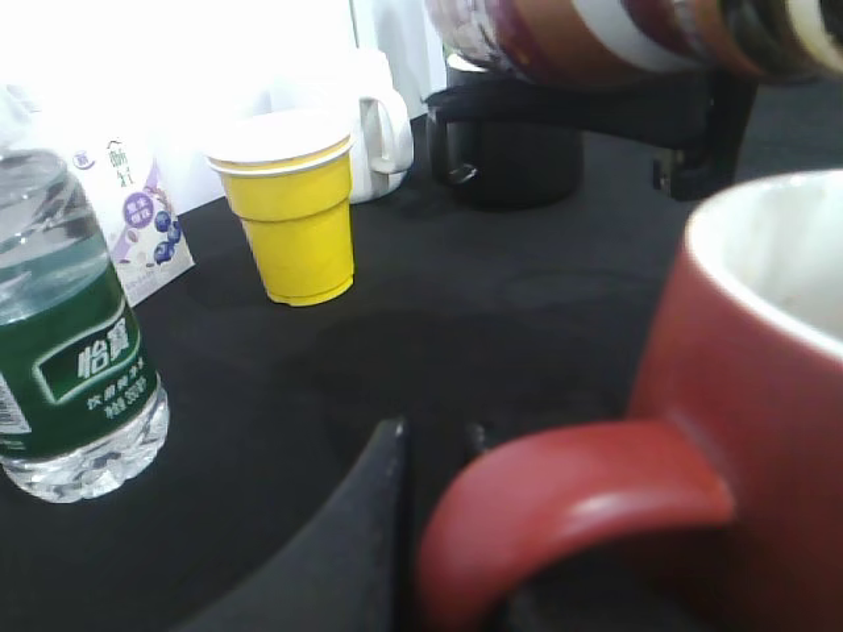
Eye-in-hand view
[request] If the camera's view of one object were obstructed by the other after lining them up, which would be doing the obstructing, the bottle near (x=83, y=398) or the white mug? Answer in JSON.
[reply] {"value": "the bottle"}
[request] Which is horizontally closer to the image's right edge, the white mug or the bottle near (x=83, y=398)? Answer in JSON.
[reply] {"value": "the white mug"}
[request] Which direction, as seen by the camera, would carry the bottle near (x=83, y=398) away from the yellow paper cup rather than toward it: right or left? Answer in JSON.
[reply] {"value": "left"}
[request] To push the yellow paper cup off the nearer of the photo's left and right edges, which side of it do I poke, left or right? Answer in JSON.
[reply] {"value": "right"}
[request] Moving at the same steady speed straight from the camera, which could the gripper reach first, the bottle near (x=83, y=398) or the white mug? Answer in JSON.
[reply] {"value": "the bottle"}
